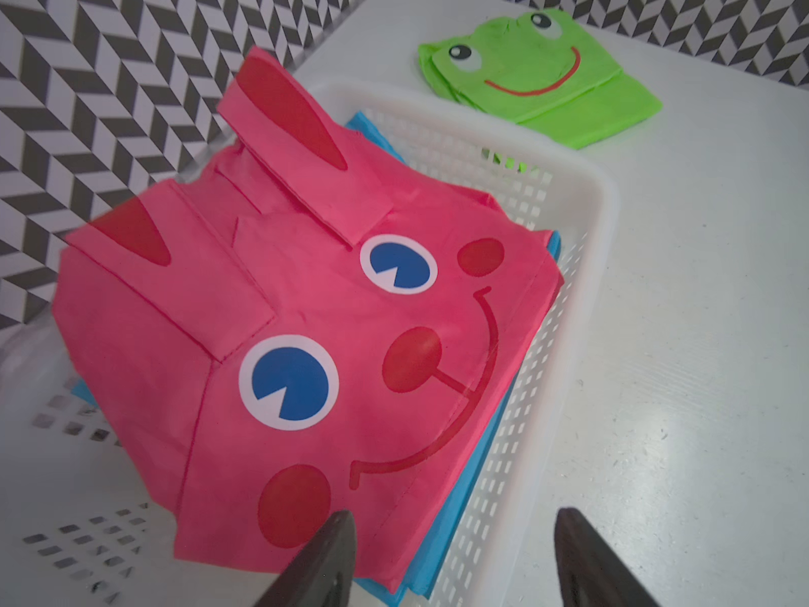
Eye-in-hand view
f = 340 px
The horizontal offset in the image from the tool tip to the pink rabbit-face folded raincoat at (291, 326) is 7.4 centimetres left.
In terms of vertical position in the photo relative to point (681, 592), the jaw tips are further up.
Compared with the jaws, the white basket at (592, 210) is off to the right.
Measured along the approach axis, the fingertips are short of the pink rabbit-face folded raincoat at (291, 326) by 10.5 centimetres.
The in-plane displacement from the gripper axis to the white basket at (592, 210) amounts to 11.8 centimetres right and 4.0 centimetres up.
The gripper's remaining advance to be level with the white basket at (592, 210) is 17.9 centimetres.
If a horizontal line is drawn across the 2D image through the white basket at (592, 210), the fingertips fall below it.
